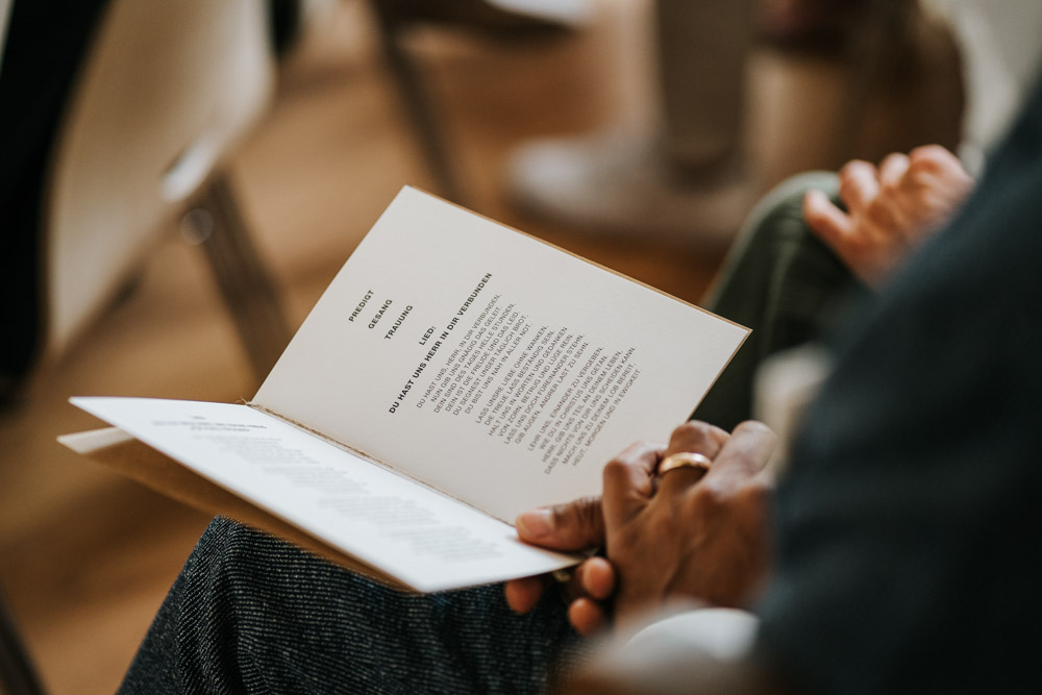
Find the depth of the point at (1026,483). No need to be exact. Roughly 477 mm
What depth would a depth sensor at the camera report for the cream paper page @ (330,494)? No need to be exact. Roughly 644 mm
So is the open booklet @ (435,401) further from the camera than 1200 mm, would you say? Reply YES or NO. NO
